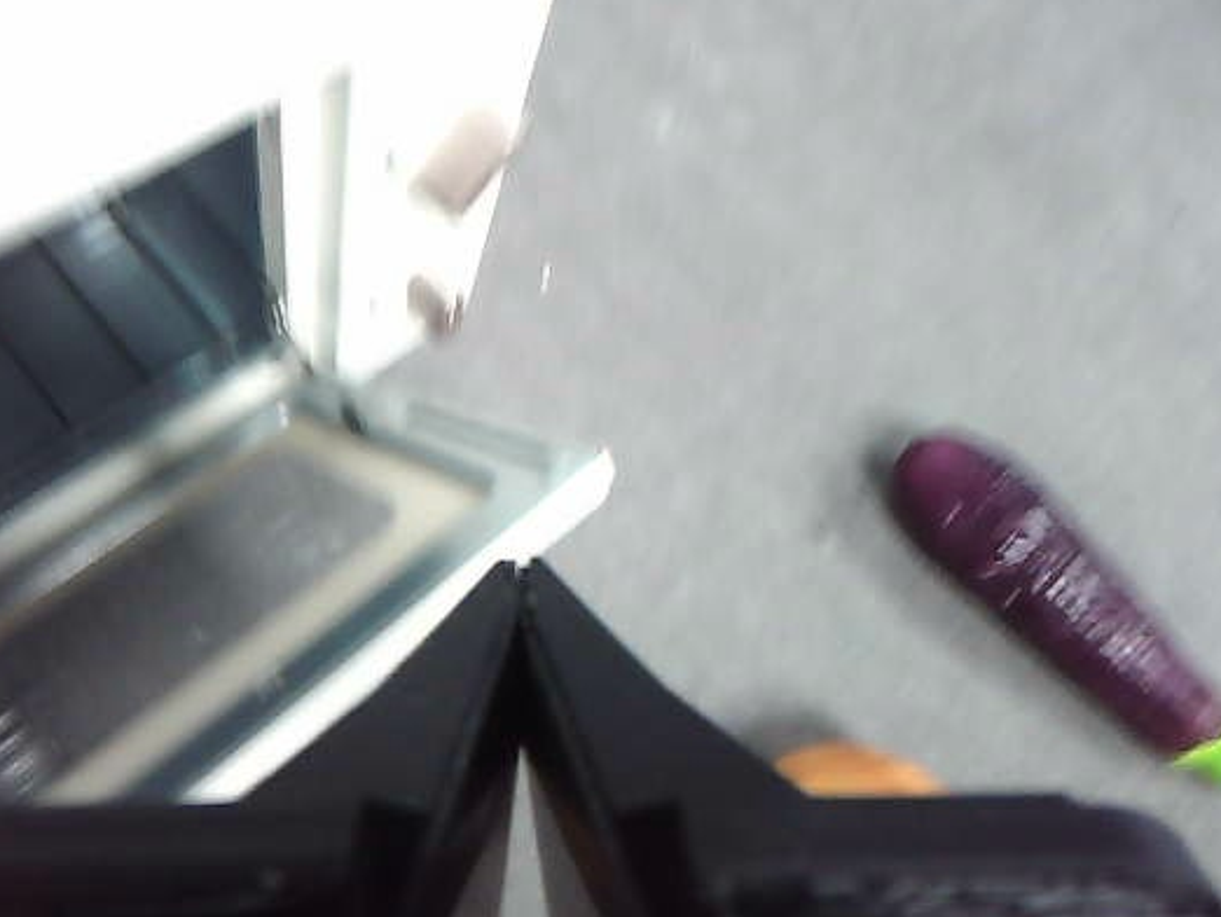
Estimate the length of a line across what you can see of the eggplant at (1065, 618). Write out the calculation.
Real size ≈ 4.4 cm
Endpoints: (1037, 651), (1115, 563)
Size in pixels = √((1115 − 1037)² + (651 − 563)²) = 118 px
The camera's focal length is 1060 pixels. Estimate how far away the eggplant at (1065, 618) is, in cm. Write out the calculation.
Distance = focal length × real size / size in pixels = 1060 × 4.4 / 118 = 39.5 cm
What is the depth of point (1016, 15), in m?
0.56
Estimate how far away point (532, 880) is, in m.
0.35
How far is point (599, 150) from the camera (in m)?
0.48
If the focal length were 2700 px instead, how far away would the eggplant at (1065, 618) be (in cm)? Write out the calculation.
Distance = focal length × real size / size in pixels = 2700 × 4.4 / 118 = 100.7 cm
